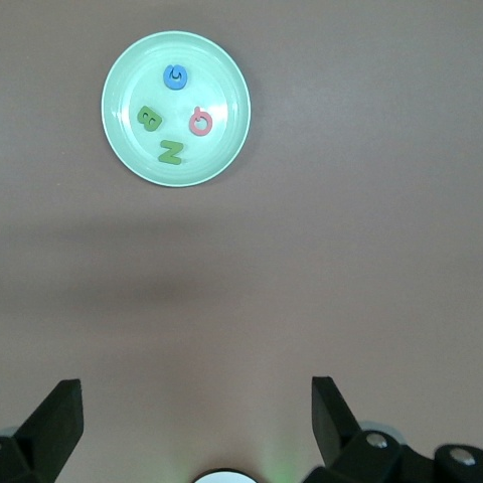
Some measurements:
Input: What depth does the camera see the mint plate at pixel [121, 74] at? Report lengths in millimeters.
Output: 513 millimeters.
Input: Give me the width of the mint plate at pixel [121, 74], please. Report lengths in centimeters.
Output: 20.0 centimeters.
